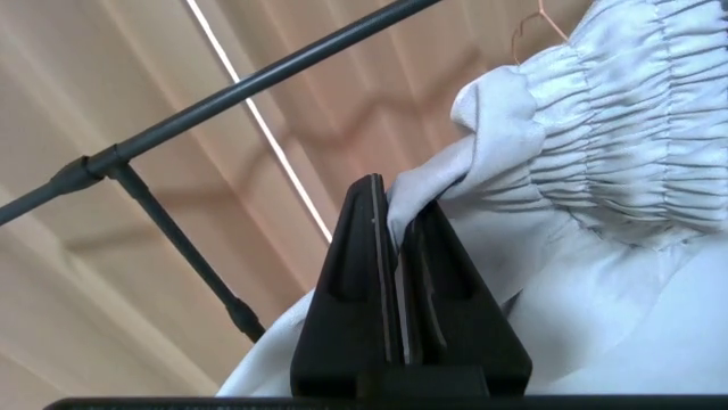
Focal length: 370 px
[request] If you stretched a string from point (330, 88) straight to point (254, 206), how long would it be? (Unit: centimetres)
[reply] around 27.5cm
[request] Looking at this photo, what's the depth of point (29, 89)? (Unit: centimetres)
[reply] around 52.6cm
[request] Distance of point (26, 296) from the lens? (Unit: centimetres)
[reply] around 69.1cm
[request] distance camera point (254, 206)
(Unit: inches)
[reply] around 29.0in
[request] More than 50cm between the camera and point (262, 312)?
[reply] yes
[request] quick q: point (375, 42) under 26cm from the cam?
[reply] no
